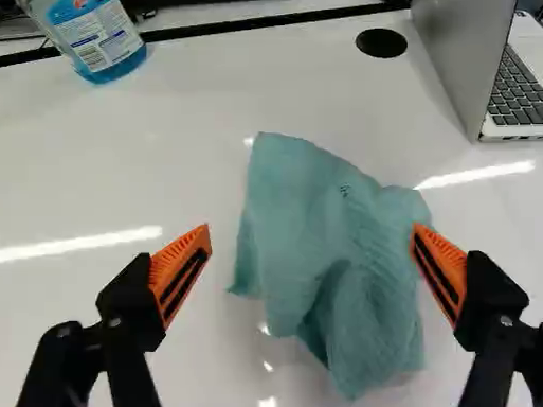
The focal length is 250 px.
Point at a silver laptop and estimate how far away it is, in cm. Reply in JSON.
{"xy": [468, 6], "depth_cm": 24.5}
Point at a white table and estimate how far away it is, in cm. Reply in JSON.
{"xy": [86, 156], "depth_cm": 32.4}
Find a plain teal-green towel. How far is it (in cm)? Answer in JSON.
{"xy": [335, 260], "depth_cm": 18.4}
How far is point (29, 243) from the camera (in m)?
0.27
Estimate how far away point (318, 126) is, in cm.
34.6
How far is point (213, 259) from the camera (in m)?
0.26
